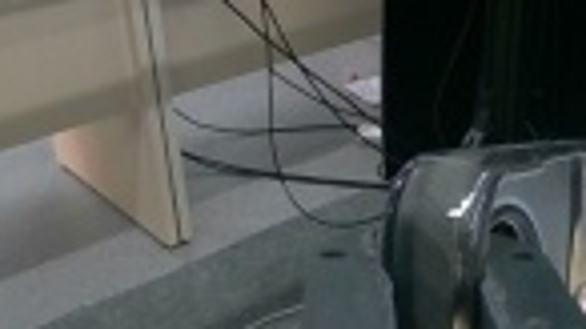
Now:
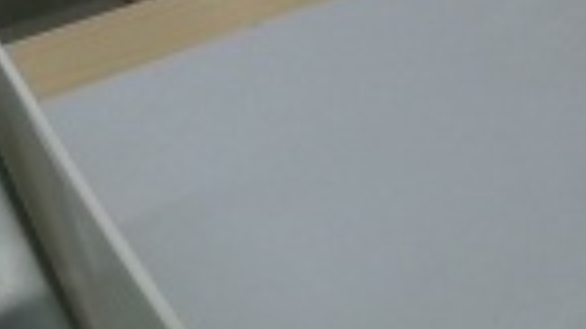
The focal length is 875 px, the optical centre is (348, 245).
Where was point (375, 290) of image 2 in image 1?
out of view
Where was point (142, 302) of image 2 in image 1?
out of view
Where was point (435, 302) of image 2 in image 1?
out of view
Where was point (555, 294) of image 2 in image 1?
out of view
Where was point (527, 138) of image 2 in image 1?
out of view
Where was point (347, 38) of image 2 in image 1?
out of view
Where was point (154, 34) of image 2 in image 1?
out of view
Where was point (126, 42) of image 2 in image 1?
out of view
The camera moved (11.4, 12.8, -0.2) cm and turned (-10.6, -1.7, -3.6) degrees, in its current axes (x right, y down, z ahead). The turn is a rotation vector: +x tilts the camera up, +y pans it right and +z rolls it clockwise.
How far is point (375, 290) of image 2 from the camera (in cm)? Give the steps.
Same point in image 1: out of view, so can't triangulate
Depth ≈ 30.1 cm
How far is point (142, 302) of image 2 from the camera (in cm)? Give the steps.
Same point in image 1: out of view, so can't triangulate
Depth ≈ 17.0 cm
